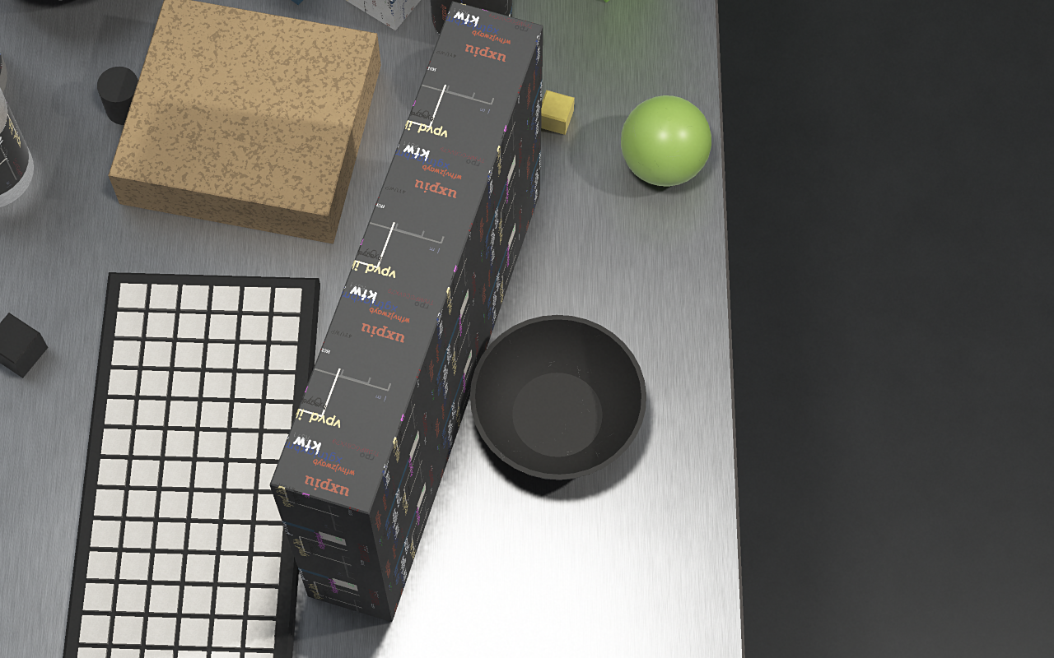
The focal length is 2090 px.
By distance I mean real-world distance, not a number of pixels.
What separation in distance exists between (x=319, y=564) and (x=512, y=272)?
250mm

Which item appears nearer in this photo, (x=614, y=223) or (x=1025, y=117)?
(x=614, y=223)

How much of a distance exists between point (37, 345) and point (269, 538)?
191 mm

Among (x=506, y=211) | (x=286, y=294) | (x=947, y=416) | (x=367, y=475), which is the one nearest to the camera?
(x=367, y=475)

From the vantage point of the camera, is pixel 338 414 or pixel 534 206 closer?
pixel 338 414

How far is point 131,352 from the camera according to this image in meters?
1.260

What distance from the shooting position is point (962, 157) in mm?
2163

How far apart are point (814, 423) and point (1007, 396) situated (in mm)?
194

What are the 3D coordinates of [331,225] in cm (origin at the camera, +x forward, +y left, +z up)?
(128.7, 12.1, 6.4)

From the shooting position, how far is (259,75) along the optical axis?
1.308 m

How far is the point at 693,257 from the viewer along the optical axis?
1.305 meters

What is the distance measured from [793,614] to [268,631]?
88.1cm

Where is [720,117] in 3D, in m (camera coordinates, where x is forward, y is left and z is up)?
(1.344, -0.124, 0.137)

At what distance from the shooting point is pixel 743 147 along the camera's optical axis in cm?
216.6

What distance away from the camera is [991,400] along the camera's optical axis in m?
2.057

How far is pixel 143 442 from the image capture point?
4.060 feet

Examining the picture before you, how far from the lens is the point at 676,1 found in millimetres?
1378
